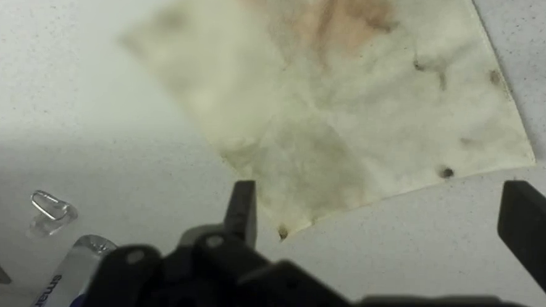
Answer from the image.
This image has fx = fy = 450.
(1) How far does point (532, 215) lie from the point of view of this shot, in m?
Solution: 0.135 m.
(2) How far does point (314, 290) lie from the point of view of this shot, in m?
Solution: 0.091 m.
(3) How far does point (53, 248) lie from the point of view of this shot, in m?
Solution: 0.722 m.
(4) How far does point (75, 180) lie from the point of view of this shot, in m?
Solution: 0.599 m.
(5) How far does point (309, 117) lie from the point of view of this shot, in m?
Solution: 0.448 m.
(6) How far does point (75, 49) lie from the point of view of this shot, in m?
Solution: 0.462 m.
